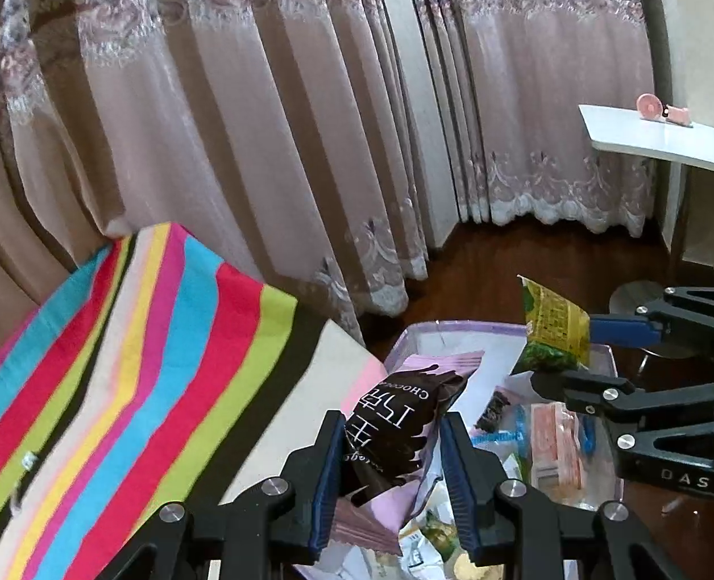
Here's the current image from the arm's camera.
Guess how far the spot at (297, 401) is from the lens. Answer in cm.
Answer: Depth: 33.3 centimeters.
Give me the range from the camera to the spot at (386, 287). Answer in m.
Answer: I'd estimate 1.175 meters.
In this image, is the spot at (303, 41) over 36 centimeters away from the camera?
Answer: yes
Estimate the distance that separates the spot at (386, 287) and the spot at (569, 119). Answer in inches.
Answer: approx 41.1 inches
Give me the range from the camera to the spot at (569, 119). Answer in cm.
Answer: Maybe 112.5 centimeters.
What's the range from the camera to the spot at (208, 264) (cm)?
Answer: Maybe 42.0 centimeters.
